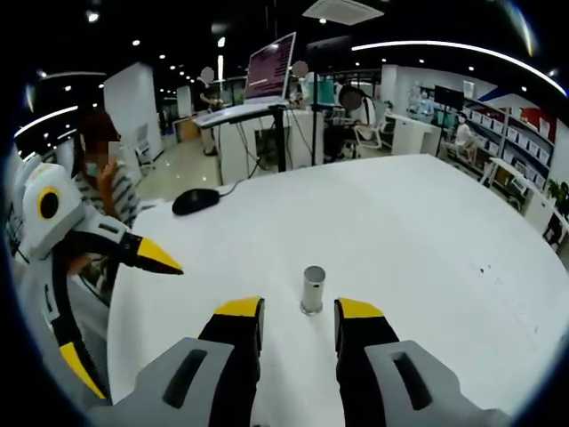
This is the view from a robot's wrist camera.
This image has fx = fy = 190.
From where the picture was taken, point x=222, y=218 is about 33.7cm away.
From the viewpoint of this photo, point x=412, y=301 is 18.8cm away.
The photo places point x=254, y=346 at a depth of 6.8cm.
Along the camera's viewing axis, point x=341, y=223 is 32.0cm out.
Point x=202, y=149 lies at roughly 362.5cm from the camera.
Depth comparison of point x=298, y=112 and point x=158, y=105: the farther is point x=158, y=105.
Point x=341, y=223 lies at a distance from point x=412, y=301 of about 17.6cm.
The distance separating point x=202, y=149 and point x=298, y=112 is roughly 277.4cm.
